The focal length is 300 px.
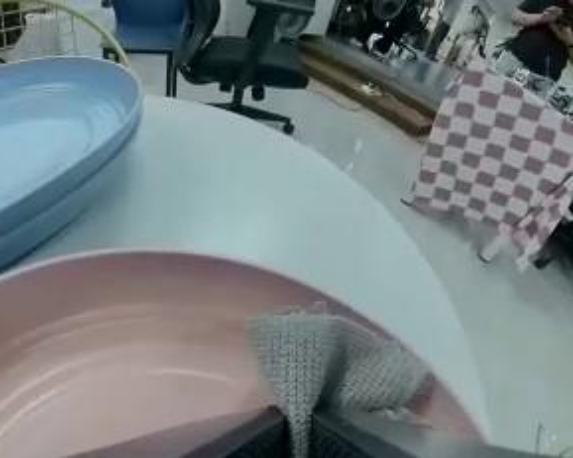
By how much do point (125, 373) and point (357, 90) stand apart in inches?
107.96

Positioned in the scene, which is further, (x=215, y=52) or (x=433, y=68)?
(x=433, y=68)

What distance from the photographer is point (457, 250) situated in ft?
4.632

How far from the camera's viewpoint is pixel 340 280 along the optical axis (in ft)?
0.576

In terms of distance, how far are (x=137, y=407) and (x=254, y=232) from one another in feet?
0.384

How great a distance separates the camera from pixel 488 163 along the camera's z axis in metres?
1.166

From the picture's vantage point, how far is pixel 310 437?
84 mm

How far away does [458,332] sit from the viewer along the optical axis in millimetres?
165

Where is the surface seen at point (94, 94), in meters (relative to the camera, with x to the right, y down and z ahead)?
(-0.156, -0.112, 0.213)

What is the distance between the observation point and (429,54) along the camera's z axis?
4.459m

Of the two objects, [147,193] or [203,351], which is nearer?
[203,351]

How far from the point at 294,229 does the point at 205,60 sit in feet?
4.011

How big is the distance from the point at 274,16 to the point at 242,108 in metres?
0.667

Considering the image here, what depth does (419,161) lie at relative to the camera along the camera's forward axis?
1974 mm

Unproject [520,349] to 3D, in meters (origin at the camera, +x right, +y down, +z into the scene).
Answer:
(1.061, 0.529, 1.076)

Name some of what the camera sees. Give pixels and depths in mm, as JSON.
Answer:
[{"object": "grey cloth", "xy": [330, 367], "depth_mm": 94}, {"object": "pink plate", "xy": [34, 371], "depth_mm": 98}]

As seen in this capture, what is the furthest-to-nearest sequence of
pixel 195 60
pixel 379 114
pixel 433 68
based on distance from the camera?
pixel 433 68 → pixel 379 114 → pixel 195 60

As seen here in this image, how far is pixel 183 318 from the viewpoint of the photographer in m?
0.124
